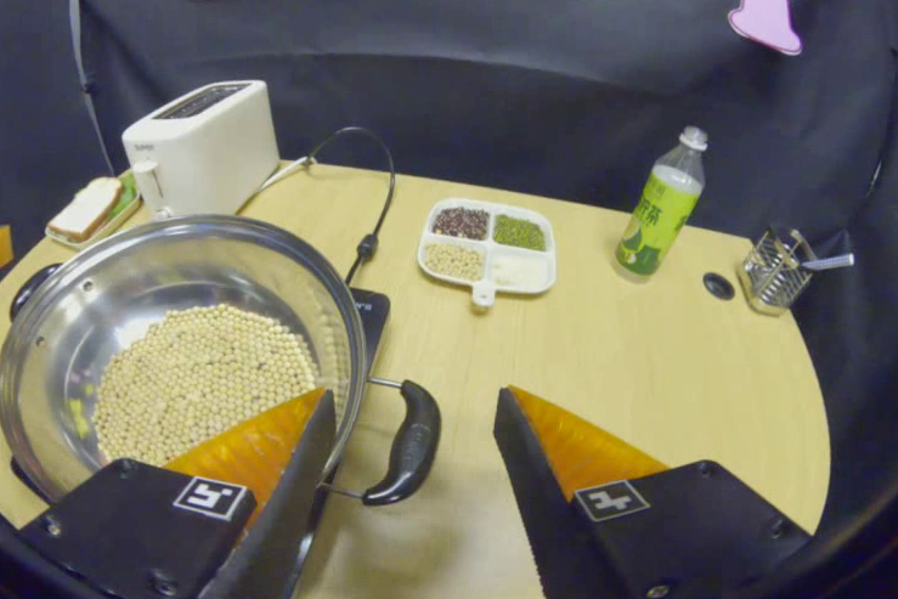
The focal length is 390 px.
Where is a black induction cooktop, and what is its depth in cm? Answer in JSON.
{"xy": [371, 310], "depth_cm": 32.6}
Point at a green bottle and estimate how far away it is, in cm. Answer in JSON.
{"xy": [660, 207], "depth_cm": 36.2}
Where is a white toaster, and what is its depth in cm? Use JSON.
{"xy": [202, 146], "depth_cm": 38.3}
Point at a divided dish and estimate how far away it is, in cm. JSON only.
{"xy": [487, 246], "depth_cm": 44.8}
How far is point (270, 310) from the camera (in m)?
0.285
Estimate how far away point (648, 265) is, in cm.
41.0
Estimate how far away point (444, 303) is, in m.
0.402
